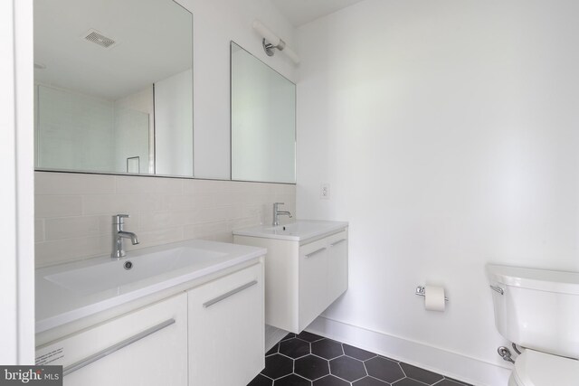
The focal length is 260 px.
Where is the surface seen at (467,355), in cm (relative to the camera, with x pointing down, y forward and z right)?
(102, 161, 111)

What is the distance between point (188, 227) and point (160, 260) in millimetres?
266

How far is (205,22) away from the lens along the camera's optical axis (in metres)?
1.49

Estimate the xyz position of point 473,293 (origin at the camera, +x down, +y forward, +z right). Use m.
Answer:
(0.62, 1.60, 1.14)

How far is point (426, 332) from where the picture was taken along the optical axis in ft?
5.73

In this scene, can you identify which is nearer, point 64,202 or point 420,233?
point 64,202

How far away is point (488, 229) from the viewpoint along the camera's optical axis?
5.14 feet

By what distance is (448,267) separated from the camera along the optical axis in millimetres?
1684

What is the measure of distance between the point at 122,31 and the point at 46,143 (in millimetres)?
595

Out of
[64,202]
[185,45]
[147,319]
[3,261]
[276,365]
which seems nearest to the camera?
[3,261]

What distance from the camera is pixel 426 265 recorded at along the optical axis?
1.75 m

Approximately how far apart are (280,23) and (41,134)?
1885 mm

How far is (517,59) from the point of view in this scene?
149cm

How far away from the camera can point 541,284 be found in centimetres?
124

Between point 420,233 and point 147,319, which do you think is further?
point 420,233

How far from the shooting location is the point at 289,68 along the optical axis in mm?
2266

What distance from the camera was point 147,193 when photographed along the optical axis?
1.20 meters

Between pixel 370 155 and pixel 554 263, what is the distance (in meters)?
1.19

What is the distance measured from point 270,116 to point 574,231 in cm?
199

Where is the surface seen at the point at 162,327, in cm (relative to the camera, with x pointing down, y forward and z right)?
(39, 75, -37)

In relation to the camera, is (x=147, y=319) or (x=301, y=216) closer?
(x=147, y=319)

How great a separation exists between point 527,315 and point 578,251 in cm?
47

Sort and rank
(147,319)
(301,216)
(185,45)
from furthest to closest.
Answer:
(301,216) > (185,45) > (147,319)
